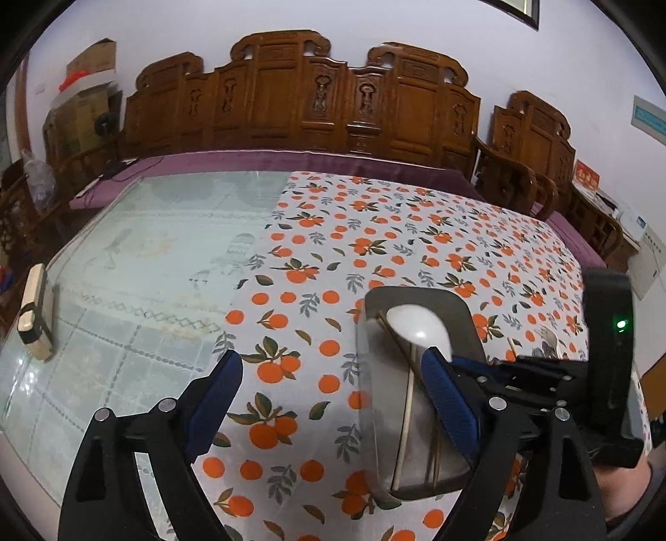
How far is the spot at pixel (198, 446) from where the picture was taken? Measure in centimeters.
6 centimeters

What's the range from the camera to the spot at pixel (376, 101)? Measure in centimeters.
100 centimeters

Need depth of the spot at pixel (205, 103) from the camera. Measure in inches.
39 inches

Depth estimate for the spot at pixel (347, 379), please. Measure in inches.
10 inches

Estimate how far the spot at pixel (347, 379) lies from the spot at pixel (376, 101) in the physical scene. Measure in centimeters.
124 centimeters

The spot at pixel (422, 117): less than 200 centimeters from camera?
Yes

